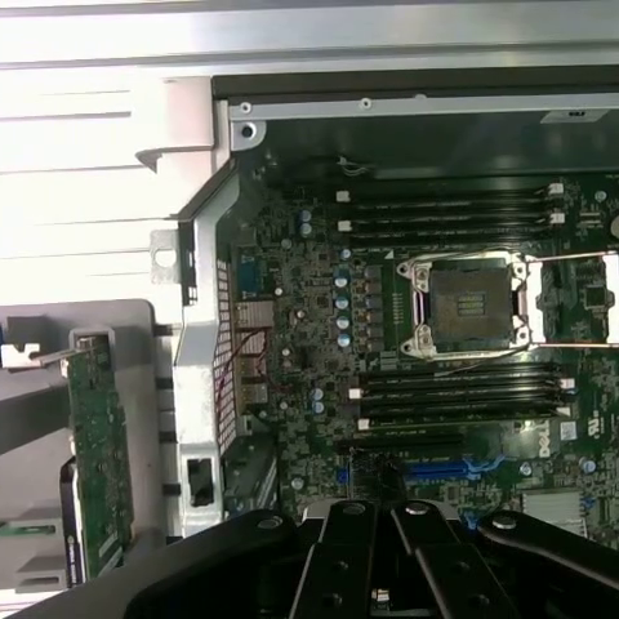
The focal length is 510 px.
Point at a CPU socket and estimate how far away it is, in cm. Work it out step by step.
Pixel: (475, 308)
Opposite edges: (513, 251), (519, 349)
Span in pixels = √((519 − 513)² + (349 − 251)²) = 98 px
Real span ≈ 7.0 cm
Depth = focal length × real span / span in pixels = 510 × 7.0 / 98 = 36.4 cm
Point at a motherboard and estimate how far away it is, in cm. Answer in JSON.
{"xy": [454, 348], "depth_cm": 36.2}
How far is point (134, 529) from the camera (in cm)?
36.8
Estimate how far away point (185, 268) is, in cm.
22.5
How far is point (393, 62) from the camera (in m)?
0.379
